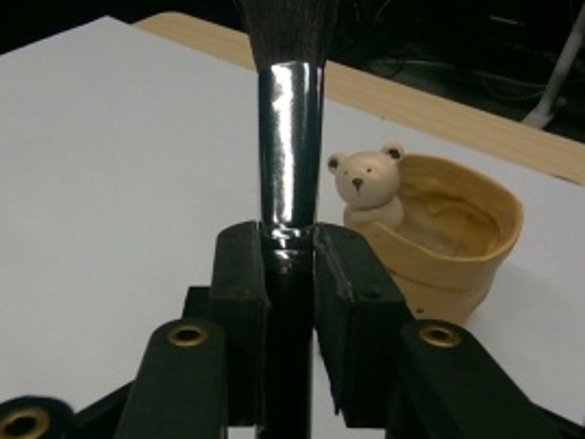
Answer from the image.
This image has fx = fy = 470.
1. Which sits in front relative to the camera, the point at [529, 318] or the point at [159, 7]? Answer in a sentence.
Between the point at [159, 7] and the point at [529, 318], the nearer to the camera turns out to be the point at [529, 318].
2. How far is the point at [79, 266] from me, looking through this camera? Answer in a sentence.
The range from the camera to the point at [79, 266] is 11.5 in.
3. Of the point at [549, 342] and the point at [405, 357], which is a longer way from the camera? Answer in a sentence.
Ranking the point at [549, 342] and the point at [405, 357] by depth, the farther comes out as the point at [549, 342].
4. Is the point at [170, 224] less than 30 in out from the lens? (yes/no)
Yes.
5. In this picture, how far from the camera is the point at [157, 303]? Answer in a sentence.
Looking through the camera, the point at [157, 303] is about 10.8 in away.
